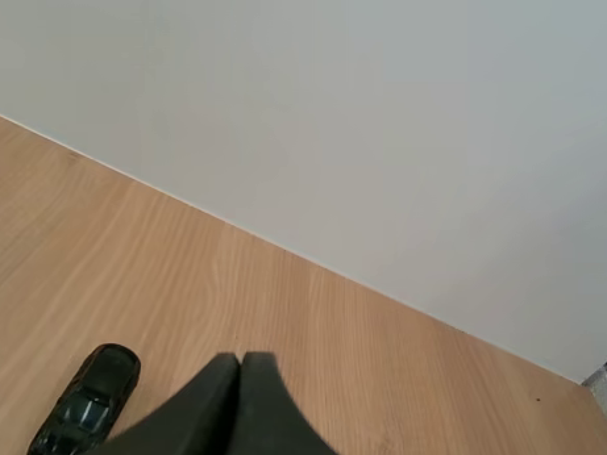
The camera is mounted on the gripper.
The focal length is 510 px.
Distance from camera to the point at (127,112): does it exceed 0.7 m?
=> No.
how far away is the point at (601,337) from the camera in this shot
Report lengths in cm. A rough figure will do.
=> The camera is 51 cm from the point at (601,337).
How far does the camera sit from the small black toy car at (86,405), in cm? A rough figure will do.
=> Looks like 23 cm.
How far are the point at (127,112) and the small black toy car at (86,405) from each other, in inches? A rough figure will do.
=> They're about 9 in apart.
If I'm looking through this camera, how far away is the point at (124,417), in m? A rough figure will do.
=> 0.26 m, roughly.
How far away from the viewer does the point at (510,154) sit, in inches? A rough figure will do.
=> Roughly 16 in.
